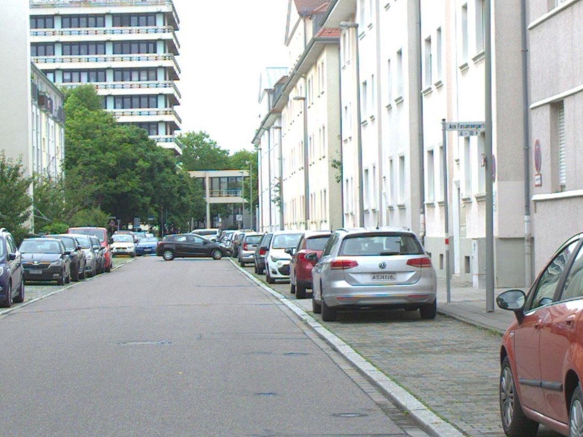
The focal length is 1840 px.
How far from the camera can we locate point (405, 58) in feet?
184

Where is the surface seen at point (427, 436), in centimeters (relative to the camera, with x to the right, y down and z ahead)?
(101, 161, 1371)

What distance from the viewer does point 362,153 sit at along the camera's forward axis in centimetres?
7717

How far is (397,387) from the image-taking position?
686 inches

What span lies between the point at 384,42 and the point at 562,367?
172 ft

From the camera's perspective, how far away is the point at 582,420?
416 inches

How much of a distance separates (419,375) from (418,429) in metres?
4.47

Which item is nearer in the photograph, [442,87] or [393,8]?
[442,87]

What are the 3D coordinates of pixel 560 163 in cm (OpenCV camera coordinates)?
(461, -93, 3174)

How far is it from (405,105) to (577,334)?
4649cm

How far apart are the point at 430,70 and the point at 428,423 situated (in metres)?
37.7

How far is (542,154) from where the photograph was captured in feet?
127

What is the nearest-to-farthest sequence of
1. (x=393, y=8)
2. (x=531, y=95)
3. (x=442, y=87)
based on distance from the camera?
(x=531, y=95)
(x=442, y=87)
(x=393, y=8)

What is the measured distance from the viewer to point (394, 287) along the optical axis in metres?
28.1

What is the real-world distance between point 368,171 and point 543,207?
3620cm

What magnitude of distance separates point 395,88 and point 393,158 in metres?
2.34

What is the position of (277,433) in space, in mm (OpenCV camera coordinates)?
(-106, 1600, 13735)

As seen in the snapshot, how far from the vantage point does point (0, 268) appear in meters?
38.2

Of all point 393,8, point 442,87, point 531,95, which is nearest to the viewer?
point 531,95

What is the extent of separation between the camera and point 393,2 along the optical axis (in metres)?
60.4

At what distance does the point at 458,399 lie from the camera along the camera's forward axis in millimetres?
16028
